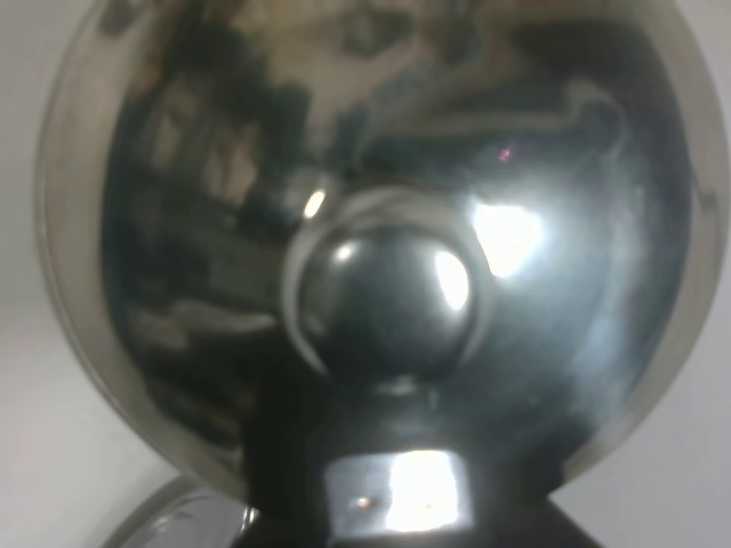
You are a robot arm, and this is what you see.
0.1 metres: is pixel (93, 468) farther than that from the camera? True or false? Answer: true
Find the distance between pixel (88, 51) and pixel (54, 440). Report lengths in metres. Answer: 0.122 metres
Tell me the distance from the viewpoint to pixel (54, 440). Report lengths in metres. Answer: 0.220 metres
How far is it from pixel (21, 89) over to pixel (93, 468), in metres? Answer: 0.135 metres
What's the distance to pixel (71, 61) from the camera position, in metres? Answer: 0.170 metres
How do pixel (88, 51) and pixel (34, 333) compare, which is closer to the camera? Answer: pixel (88, 51)
